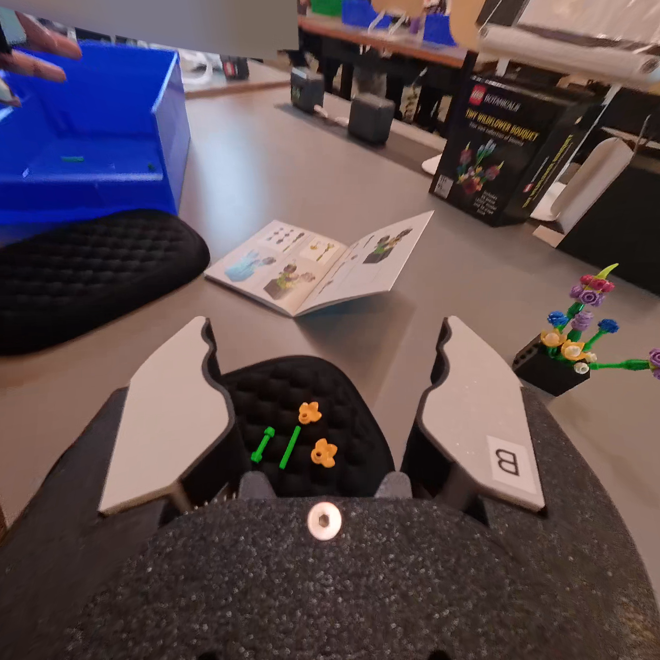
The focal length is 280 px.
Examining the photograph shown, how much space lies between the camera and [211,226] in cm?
32.1

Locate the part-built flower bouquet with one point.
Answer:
(578, 339)

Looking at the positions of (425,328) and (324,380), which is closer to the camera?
(324,380)

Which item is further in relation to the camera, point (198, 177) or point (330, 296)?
point (198, 177)

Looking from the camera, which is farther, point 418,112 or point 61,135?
point 418,112

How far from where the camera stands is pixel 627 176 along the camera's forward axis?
0.275 m

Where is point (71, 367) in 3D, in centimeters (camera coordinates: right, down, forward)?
(-18.7, 2.7, 20.0)

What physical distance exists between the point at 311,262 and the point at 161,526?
260 mm

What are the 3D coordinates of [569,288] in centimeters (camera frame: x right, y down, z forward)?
(26.5, -4.6, 30.6)

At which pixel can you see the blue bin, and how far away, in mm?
(89,135), 432 mm

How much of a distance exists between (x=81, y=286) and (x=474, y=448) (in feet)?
0.941

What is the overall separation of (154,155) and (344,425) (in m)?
0.479

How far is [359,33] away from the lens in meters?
1.559

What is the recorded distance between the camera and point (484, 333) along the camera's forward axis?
0.834ft

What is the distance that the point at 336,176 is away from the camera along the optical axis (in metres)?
0.425

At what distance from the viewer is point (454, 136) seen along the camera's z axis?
357 millimetres

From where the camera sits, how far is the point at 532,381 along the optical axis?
0.732ft

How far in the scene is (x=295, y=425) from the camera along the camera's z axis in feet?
0.553

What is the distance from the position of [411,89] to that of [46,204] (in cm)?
260.6
